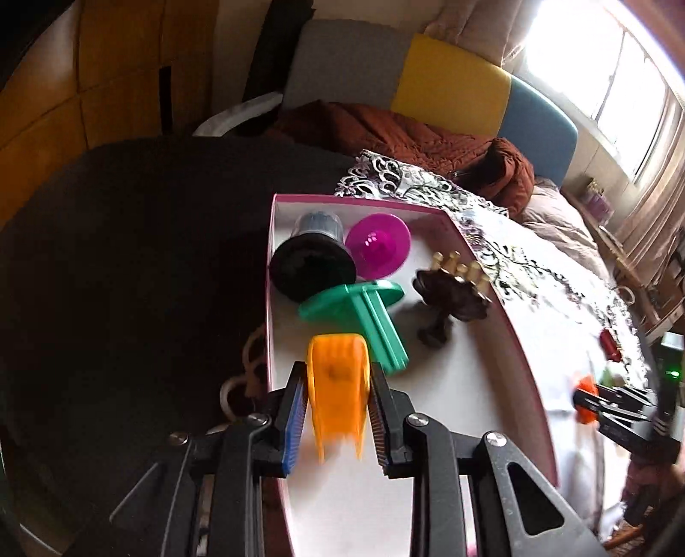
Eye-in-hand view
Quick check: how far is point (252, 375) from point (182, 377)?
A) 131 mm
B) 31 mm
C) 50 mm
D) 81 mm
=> C)
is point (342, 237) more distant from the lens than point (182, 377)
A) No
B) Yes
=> B)
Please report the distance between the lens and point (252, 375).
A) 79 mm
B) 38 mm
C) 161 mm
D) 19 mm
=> C)
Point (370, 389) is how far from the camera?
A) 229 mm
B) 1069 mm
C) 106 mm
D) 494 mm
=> C)
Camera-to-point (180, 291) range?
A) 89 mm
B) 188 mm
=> B)
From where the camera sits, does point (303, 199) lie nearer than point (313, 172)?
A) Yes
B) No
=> A)
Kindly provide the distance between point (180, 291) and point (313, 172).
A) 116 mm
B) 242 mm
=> B)
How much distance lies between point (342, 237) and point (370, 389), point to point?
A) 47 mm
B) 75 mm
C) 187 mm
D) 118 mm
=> D)
